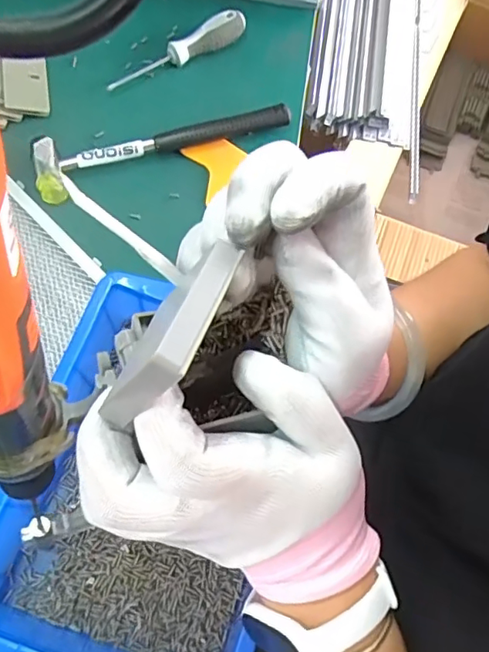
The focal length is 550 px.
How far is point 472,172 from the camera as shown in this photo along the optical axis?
3.875 feet

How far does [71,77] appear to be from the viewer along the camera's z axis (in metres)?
0.546

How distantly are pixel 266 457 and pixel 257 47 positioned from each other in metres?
0.517

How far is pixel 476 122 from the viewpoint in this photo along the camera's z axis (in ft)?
3.942

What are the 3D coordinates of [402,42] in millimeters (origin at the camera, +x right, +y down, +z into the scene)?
(256, -460, 885)

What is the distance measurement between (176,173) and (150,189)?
0.096 feet

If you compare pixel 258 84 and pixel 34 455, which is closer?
pixel 34 455

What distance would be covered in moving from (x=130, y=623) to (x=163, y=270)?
0.863 ft

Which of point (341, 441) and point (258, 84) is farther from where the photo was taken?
point (258, 84)

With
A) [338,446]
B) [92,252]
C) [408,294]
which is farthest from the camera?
[92,252]

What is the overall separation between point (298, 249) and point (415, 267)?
737 millimetres

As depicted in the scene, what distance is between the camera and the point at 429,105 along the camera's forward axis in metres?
1.143

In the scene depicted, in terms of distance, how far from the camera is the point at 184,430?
19.0 centimetres

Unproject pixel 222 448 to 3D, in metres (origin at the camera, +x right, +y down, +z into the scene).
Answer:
(-0.008, 0.044, 0.198)

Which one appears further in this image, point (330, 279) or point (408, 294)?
point (408, 294)

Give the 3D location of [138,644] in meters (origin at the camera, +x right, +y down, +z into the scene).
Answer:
(-0.071, 0.214, 0.369)

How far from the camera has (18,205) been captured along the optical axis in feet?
1.604

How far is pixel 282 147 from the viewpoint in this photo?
8.76 inches

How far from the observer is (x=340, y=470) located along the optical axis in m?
0.235

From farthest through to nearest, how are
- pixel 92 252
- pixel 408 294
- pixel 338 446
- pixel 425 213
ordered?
pixel 425 213 > pixel 92 252 > pixel 408 294 > pixel 338 446

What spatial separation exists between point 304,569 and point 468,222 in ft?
3.423

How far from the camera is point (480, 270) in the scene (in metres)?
0.370

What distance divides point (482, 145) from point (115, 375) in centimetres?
119.3
